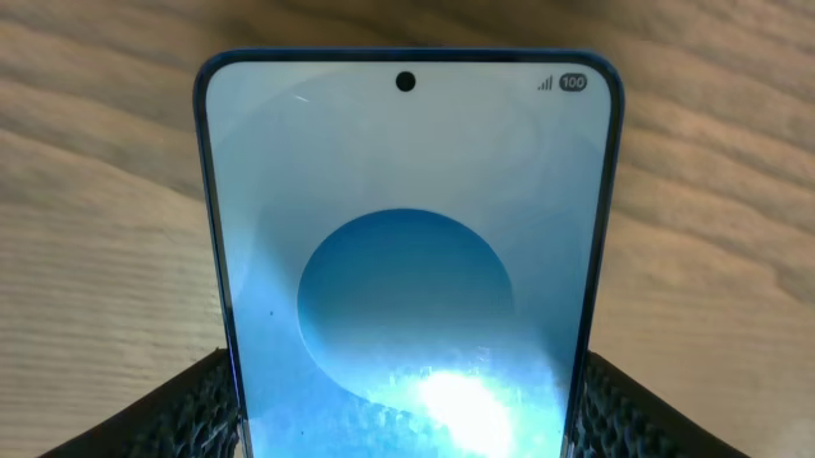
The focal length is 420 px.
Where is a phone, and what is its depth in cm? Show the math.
Position in the image: (409, 164)
Edges: (215, 253), (601, 253)
Apparent span = 601 - 215 = 386 px
Physical span ~ 7.2 cm
Depth = focal length * physical span / apparent span = 420 * 7.2 / 386 = 7.8 cm
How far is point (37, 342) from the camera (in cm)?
11.9
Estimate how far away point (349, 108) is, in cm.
6.9
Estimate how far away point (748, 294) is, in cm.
14.5
